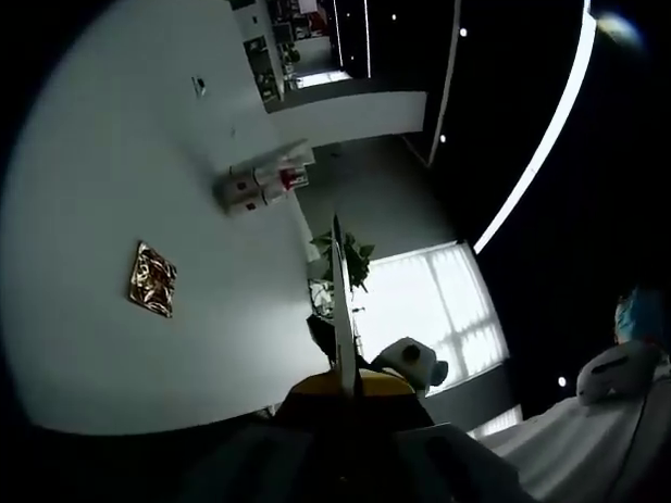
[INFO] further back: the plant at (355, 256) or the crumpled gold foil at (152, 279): The plant
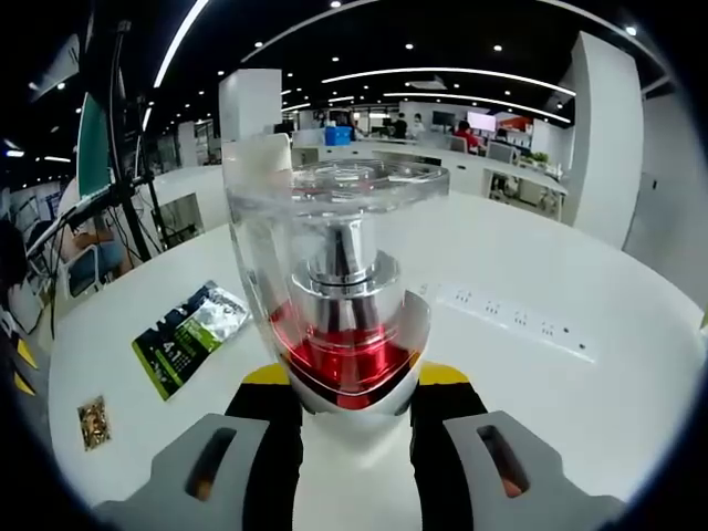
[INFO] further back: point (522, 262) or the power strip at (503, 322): Point (522, 262)
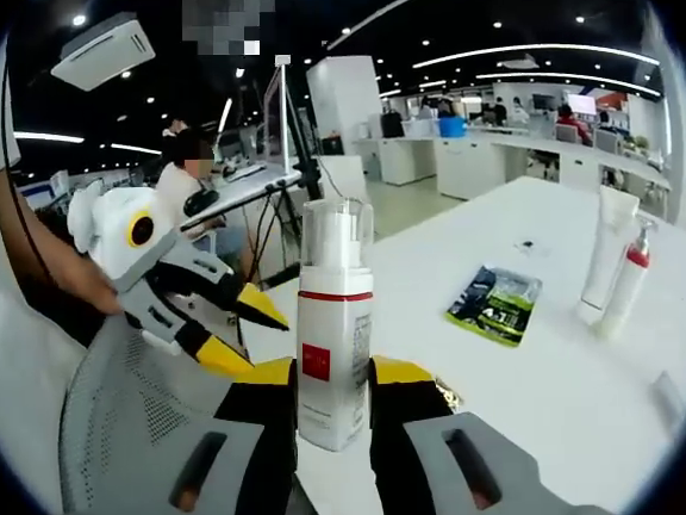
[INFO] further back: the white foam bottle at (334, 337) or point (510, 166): Point (510, 166)
